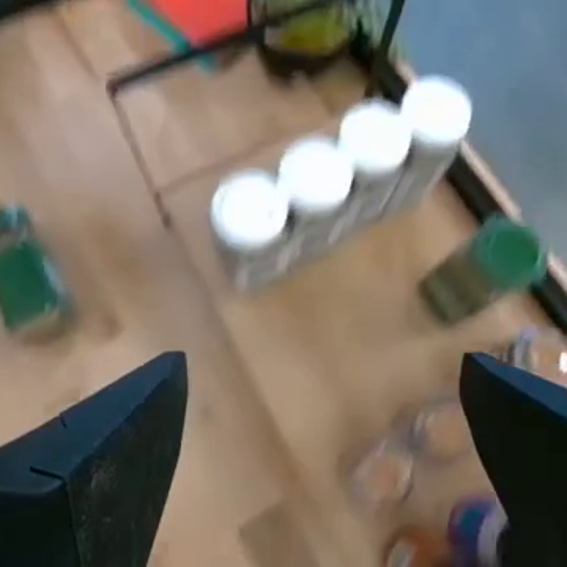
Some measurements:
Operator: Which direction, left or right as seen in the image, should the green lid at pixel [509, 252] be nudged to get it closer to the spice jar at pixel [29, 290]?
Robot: left
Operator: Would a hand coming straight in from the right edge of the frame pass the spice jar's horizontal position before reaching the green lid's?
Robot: no
